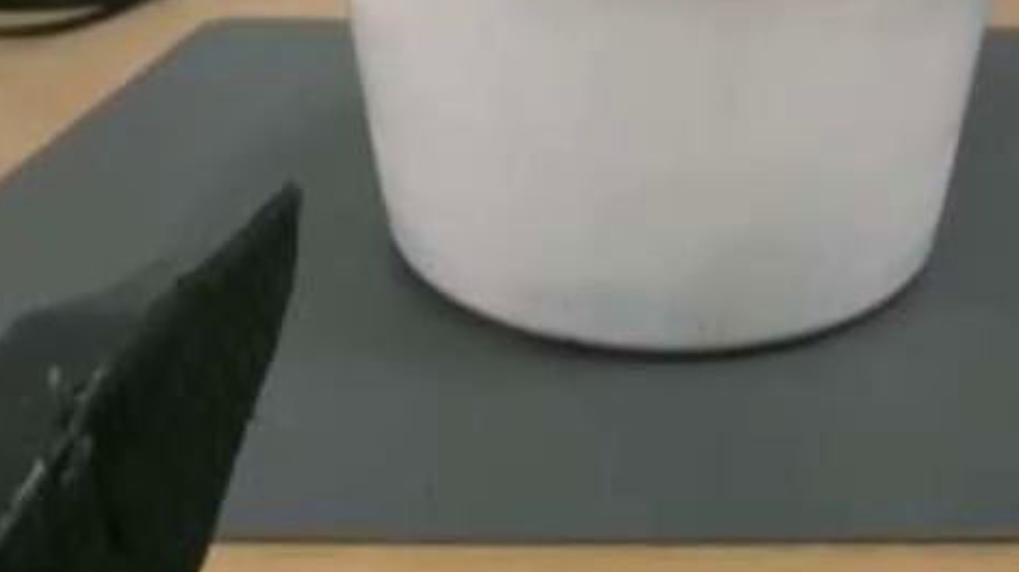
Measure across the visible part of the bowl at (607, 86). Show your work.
Actual size ~ 18.5 cm
Edge pixels: (360, 81), (970, 95)
Size in pixels = sqrt((970 - 360)**2 + (95 - 81)**2) = 610 px
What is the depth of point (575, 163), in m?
0.29
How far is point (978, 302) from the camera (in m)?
0.33
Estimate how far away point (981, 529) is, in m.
0.25
